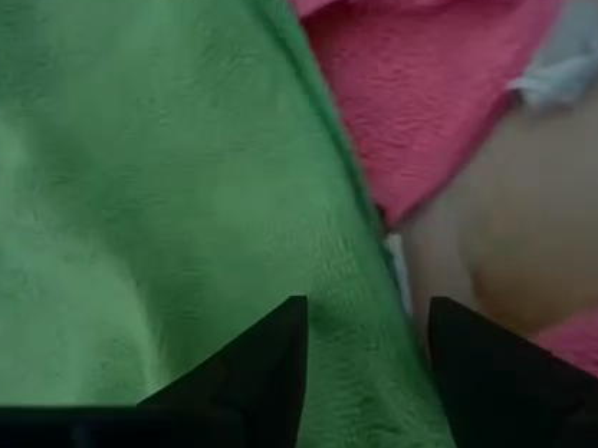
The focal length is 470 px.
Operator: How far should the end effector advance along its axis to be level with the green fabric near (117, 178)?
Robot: 44 millimeters
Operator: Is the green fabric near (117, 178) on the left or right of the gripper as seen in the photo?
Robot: Left
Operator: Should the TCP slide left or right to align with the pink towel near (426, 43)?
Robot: Right
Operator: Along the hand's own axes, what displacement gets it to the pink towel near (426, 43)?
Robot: Right: 12 millimeters / up: 62 millimeters / forward: 30 millimeters
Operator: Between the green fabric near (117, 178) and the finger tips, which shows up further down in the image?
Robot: The finger tips
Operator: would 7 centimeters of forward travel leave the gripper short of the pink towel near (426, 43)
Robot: No
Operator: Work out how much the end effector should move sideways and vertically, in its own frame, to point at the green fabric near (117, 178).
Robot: Left: 77 millimeters / up: 25 millimeters
